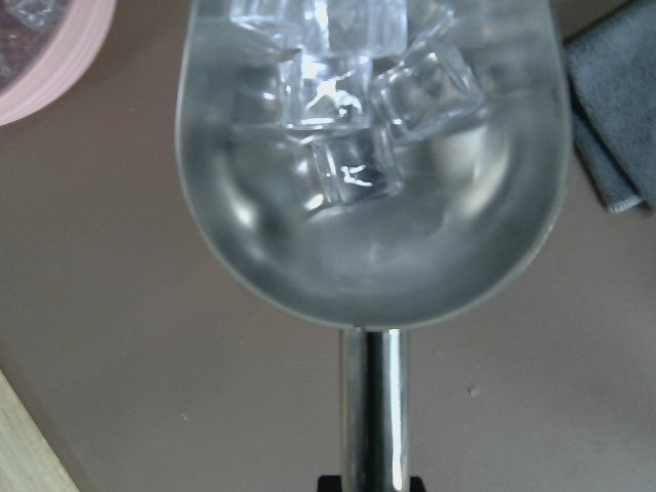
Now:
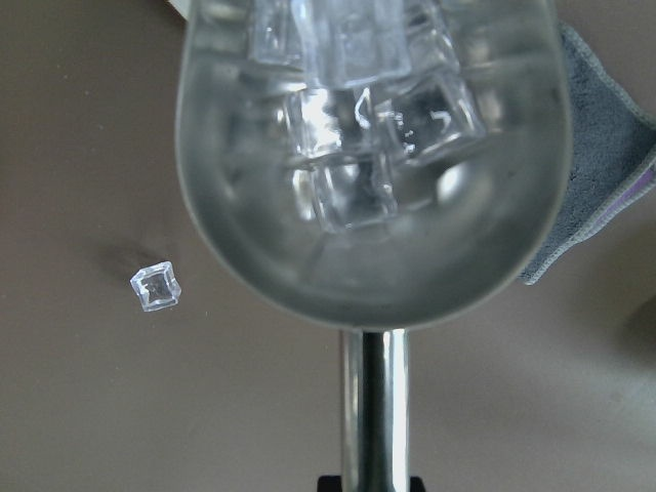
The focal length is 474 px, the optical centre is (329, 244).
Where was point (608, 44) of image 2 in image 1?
out of view
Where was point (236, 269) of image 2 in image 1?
moved
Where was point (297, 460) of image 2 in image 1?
hidden
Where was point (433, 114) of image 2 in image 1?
moved
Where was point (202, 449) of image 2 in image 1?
[267, 357]
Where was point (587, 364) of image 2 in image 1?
out of view
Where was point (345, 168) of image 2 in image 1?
moved
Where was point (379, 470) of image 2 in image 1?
on the gripper
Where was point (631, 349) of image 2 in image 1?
out of view
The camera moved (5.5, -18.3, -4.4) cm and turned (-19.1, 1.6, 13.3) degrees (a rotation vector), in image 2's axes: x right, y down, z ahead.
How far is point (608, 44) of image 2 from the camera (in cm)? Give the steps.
Match in image 1: out of view, so can't triangulate
Depth ≈ 27.6 cm
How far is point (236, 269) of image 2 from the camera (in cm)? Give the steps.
Match in image 1: it moved, so can't triangulate
Depth ≈ 11.6 cm
